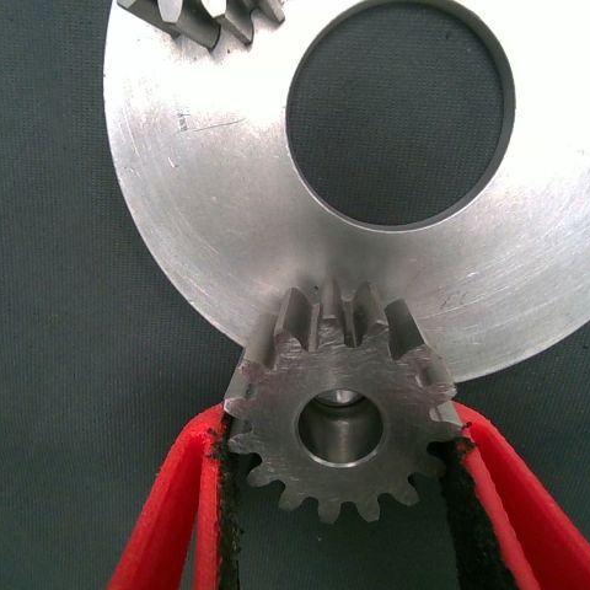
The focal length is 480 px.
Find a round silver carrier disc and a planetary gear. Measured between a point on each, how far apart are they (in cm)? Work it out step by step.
Round silver carrier disc: at (574, 205), depth ≈ 10.9 cm
Planetary gear: at (304, 375), depth ≈ 7.9 cm
Difference across the image ≈ 7.2 cm
Depth difference = 10.9 − 7.9 = 3.0 cm
Total distance = √(difference across the image² + depth difference²) = √(7.2² + 3.0²) = 7.8 cm
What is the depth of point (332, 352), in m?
0.077
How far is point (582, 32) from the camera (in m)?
0.097
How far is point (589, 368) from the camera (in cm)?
12.7
